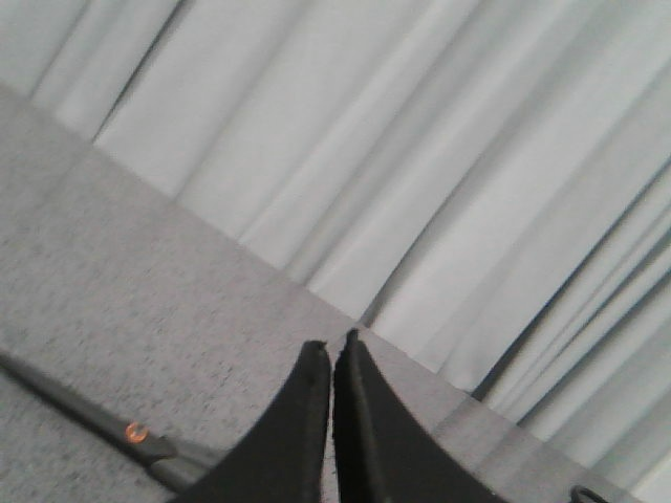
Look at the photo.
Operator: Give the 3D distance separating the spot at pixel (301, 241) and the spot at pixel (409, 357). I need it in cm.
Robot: 24.3 cm
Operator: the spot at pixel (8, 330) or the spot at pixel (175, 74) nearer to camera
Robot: The spot at pixel (8, 330)
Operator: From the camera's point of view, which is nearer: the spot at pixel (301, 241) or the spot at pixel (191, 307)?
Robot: The spot at pixel (191, 307)
